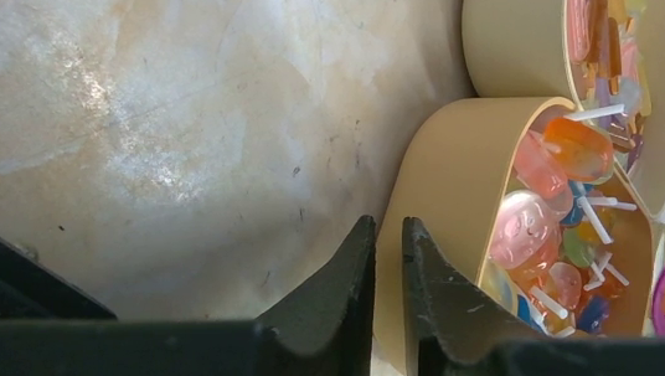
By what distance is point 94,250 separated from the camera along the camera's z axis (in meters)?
0.113

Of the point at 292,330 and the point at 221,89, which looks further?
the point at 221,89

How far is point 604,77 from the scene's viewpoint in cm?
22.6

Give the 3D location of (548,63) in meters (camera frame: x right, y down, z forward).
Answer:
(0.071, -0.040, 0.167)

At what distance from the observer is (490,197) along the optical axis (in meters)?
0.141

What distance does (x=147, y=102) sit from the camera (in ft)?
0.382

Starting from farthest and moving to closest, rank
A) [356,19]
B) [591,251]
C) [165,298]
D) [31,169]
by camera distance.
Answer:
[591,251] > [356,19] > [165,298] > [31,169]

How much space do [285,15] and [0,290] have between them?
8.9 cm

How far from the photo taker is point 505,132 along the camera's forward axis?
0.148 m

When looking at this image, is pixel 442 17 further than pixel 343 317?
Yes

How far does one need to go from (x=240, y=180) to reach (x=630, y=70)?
0.687 feet

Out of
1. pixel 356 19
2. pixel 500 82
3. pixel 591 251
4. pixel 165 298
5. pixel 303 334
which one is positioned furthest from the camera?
pixel 591 251

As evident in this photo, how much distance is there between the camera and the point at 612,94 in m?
0.241

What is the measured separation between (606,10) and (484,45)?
0.075 metres

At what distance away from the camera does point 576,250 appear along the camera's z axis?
24.2 centimetres

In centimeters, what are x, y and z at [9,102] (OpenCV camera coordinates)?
(-5.6, -1.5, 9.9)

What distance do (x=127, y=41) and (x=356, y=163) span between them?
0.075 m

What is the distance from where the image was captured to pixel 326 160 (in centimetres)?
15.5

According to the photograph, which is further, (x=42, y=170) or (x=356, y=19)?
(x=356, y=19)

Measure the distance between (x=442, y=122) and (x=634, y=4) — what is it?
0.149 metres

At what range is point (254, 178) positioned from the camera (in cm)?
13.8

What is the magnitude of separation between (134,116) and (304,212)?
5.4cm

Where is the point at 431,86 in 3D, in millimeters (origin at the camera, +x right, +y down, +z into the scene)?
(35, -36, 187)
